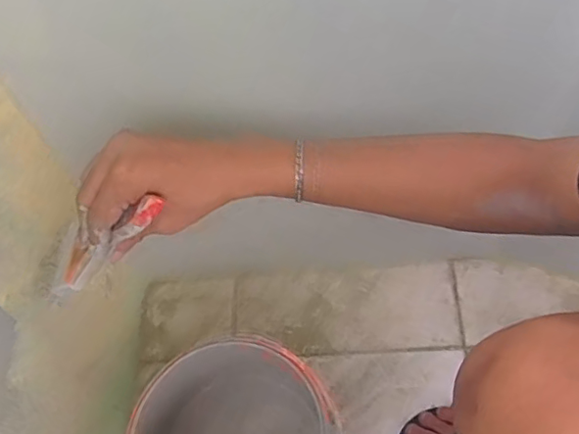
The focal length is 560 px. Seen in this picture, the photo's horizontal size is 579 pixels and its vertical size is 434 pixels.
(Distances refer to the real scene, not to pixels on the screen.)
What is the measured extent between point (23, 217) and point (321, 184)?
10.38 inches

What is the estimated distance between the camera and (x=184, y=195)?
40.4 cm

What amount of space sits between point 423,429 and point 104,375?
370 mm

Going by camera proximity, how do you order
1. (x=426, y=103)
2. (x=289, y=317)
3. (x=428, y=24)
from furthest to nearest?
1. (x=289, y=317)
2. (x=426, y=103)
3. (x=428, y=24)

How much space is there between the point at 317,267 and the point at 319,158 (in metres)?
0.371

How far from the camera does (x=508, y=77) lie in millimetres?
488

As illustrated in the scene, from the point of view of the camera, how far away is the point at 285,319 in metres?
0.743

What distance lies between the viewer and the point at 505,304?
0.728m

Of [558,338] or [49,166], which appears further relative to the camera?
[49,166]

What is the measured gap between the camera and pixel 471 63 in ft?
1.585

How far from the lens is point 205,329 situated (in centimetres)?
76.8

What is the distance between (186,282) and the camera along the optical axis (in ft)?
2.606

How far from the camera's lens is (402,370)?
697mm

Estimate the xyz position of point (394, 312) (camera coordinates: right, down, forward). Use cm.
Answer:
(14.1, 12.8, 74.1)

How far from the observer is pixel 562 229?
0.399 metres

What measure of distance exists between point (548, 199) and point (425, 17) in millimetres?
181

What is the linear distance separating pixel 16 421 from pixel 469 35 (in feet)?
1.604

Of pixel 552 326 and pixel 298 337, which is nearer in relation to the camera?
pixel 552 326

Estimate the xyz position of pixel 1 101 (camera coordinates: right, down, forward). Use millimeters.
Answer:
(-234, -94, 482)

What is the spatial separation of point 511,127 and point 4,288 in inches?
18.24

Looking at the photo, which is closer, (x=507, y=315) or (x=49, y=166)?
(x=49, y=166)

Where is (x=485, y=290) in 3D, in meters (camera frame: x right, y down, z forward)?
(0.266, 0.100, 0.741)

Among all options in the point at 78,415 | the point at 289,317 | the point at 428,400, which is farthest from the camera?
the point at 289,317
